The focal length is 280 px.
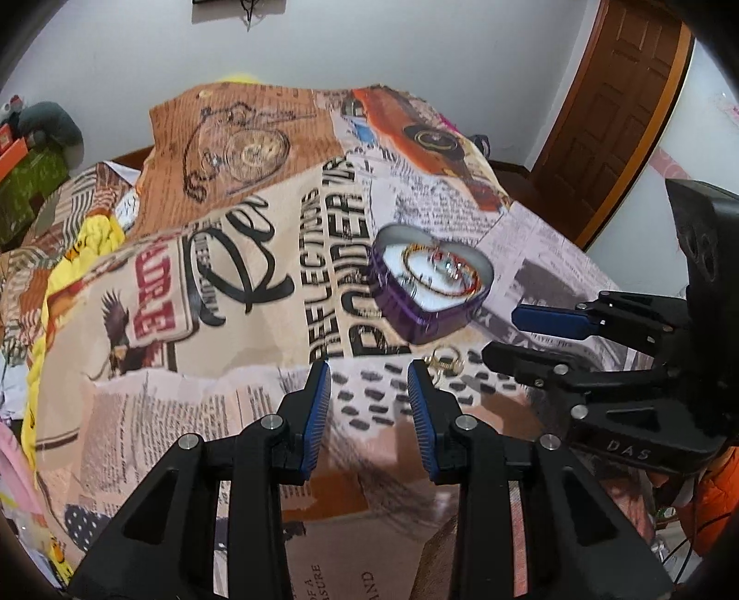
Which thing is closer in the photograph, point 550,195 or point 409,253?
point 409,253

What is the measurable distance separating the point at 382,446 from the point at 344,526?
0.164ft

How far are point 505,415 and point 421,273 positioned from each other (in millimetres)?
120

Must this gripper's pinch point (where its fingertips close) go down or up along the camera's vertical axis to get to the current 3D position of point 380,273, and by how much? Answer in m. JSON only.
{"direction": "up", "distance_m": 0.051}

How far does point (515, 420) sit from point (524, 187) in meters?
2.168

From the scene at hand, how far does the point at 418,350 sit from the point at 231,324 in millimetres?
144

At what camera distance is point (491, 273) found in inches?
8.49

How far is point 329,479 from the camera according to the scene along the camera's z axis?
0.404 ft

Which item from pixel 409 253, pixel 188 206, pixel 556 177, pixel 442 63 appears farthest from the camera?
pixel 556 177

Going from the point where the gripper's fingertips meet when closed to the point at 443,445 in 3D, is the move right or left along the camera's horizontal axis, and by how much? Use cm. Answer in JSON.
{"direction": "right", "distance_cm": 2.1}

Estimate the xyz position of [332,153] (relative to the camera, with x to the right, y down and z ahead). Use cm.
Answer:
(-6.3, -24.1, 42.7)

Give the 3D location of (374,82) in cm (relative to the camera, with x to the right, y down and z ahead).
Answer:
(2.2, -109.3, 114.4)

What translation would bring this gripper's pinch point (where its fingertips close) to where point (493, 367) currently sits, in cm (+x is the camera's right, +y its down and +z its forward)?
(7.0, 0.5, 1.6)

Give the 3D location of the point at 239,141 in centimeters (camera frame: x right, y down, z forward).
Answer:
(-24.8, -29.4, 43.5)

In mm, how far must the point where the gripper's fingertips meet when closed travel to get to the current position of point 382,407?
39

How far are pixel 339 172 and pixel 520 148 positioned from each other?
210.7 centimetres

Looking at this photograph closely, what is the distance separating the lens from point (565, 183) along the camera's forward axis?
5.100 feet

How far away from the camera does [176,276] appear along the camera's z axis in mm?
201

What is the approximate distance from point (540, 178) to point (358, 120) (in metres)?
1.837

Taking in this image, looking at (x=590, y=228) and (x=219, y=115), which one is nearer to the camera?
(x=219, y=115)

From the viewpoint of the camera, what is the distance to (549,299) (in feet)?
0.803

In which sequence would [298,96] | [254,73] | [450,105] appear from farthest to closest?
1. [450,105]
2. [254,73]
3. [298,96]

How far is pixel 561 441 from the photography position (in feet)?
0.204

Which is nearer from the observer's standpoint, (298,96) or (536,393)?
(536,393)

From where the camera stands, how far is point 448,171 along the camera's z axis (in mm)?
569

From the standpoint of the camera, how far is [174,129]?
1.266 ft

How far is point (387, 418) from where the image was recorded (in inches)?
5.87
